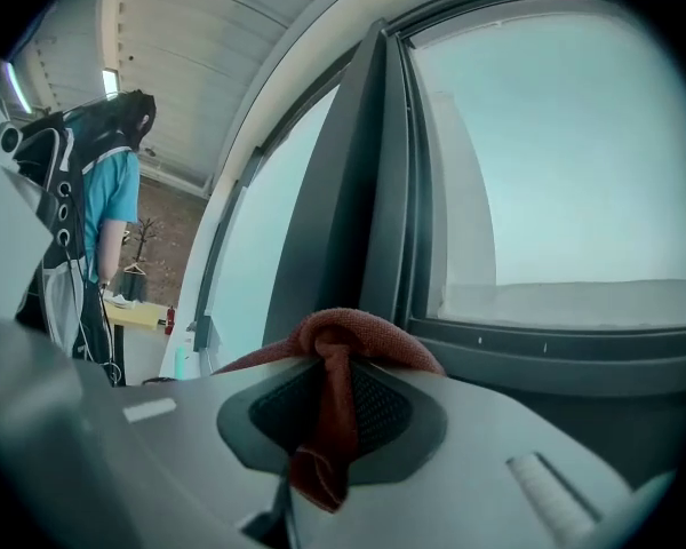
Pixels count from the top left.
### Where along the depth axis is point (186, 343), counting from the camera?
A: 0.904 metres B: 1.309 metres
B

### What distance separates point (423, 390) from the camera?
A: 0.042 metres B: 0.061 metres
B

### How far does point (345, 316) lie from the point of view of this shot?
A: 0.096 metres B: 0.058 metres
A

